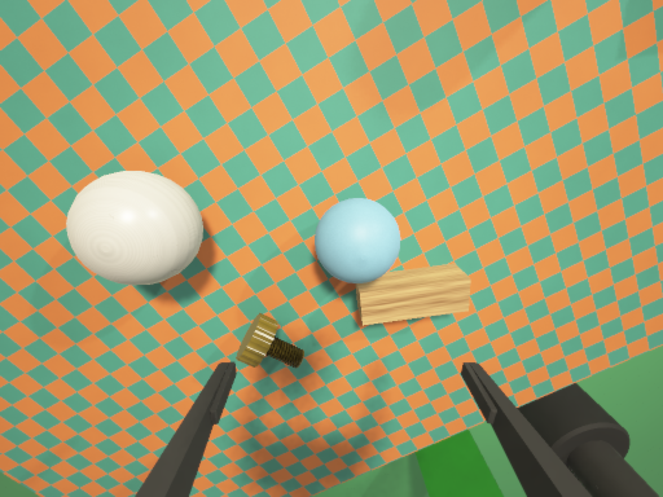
### What's the spatial distance between the block at x=413, y=294 and the ball at x=358, y=241? A rough figure will do.
8 centimeters.

### distance camera the block at x=413, y=294
A rough figure will do.
22 centimeters.

### Estimate the camera's range to the bolt at x=263, y=342. A rough figure will do.
22 centimeters.

### Is distance camera to the ball at x=358, y=241 smaller than 8 centimeters?
No.

### Camera distance of point x=326, y=177? A rough figure will do.
21 centimeters.

### At what distance from the camera does point x=538, y=276 appear? A rough figure will do.
25 centimeters.

### Report the depth value at point x=168, y=124. A rough figure will do.
19 centimeters.

### point x=323, y=225 or point x=439, y=452 nearer to camera
Point x=323, y=225.

